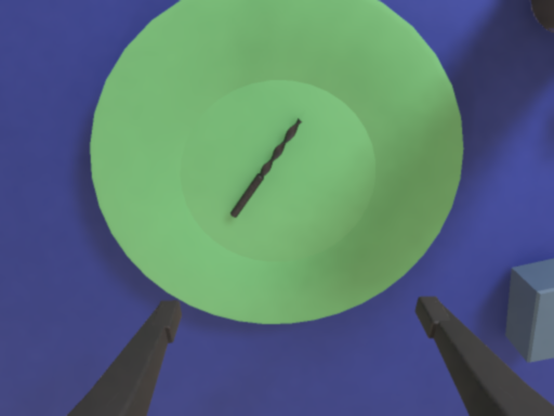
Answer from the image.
**Question:** Tell me which of the surface at (x=9, y=125) and the block at (x=531, y=310) is more distant from the lens.
**Answer:** The block at (x=531, y=310)

**Question:** Tell me which of the surface at (x=361, y=96) and the surface at (x=386, y=367) is more distant from the lens.
**Answer:** The surface at (x=386, y=367)

**Question:** Tell me which of the surface at (x=156, y=77) and the plate at (x=326, y=180) is more distant from the lens.
**Answer:** The plate at (x=326, y=180)

**Question:** Tell me which of the surface at (x=339, y=99) and the surface at (x=226, y=243) is more distant from the lens.
**Answer:** The surface at (x=226, y=243)

**Question:** dist the surface at (x=226, y=243) to the plate at (x=326, y=180)?
**Answer:** 78 millimeters

**Question:** Need depth of the surface at (x=418, y=366) from the camera.
**Answer:** 297 millimeters

**Question:** If you stretched a string from the block at (x=531, y=310) straight to the surface at (x=9, y=125), how long would it be?
**Answer:** 353 millimeters

